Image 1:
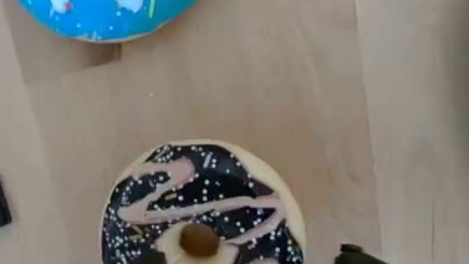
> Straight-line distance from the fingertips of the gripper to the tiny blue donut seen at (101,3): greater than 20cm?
no
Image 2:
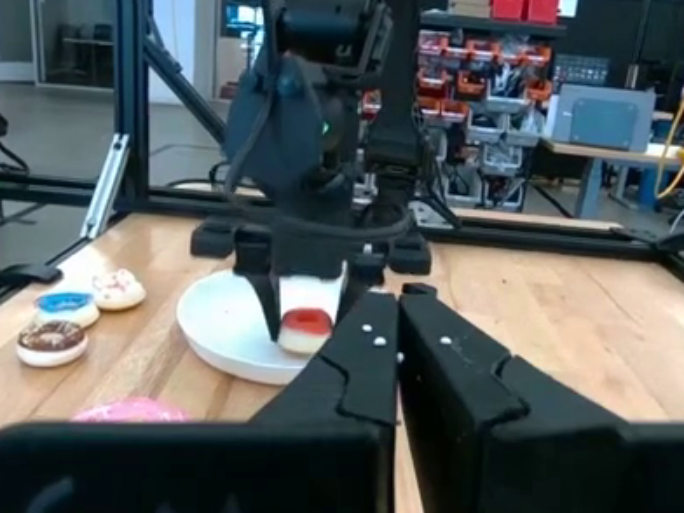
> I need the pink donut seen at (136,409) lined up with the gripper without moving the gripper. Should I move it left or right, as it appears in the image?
right
